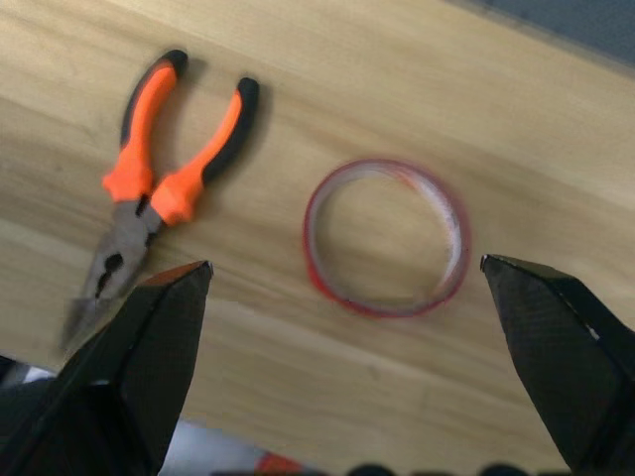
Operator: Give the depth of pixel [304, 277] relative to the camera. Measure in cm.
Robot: approx. 19.8 centimetres
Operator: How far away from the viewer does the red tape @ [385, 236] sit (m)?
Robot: approx. 0.211 metres
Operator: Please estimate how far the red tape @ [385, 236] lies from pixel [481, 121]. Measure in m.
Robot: approx. 0.098 metres
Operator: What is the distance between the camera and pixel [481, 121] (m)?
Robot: approx. 0.236 metres
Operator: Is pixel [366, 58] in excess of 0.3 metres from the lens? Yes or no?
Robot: no
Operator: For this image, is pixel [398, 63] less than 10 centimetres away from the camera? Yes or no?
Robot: no
